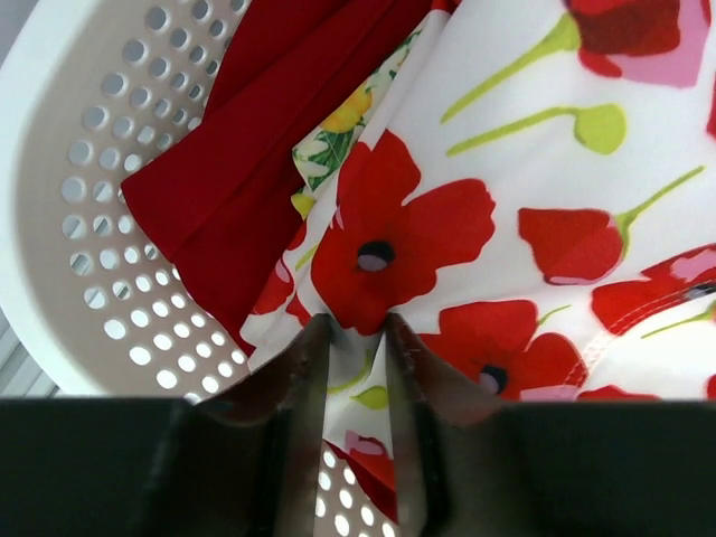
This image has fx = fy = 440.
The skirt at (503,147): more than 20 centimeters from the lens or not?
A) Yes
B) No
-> B
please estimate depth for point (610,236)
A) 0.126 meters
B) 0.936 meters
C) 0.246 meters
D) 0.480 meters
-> A
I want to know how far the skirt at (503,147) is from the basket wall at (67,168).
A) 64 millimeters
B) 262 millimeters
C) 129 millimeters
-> C
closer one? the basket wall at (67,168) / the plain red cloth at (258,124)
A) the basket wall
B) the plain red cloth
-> A
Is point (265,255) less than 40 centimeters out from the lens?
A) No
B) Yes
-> B
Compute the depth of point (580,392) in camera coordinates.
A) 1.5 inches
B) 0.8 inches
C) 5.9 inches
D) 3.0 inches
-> C
